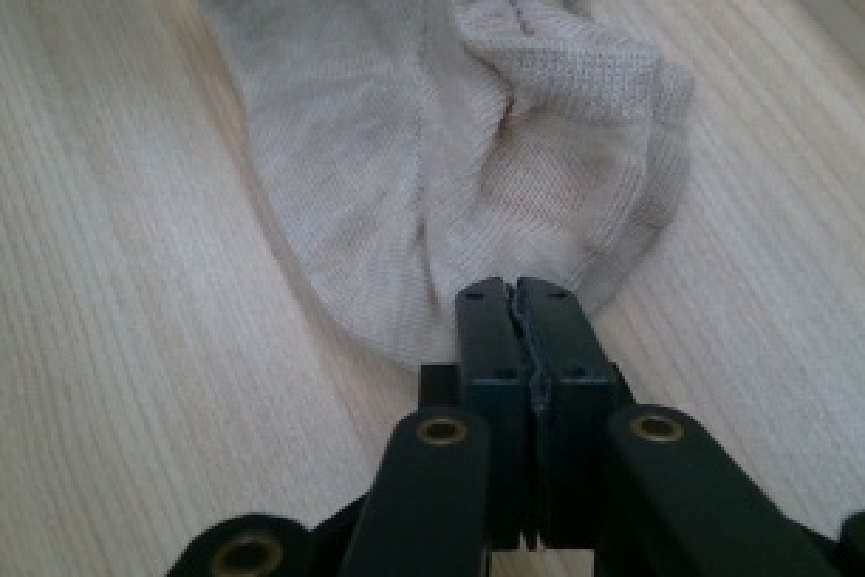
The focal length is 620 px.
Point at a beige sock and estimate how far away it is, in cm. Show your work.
Location: (467, 148)
Endpoints: (257, 174), (647, 48)
Span in pixels = √((647 - 257)² + (174 - 48)²) = 410 px
Actual span ≈ 7.7 cm
Distance from the camera = focal length · actual span / span in pixels = 620 · 7.7 / 410 = 11.6 cm
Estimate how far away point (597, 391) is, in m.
0.066
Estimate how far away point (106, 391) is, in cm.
11.5
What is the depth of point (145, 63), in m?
0.133
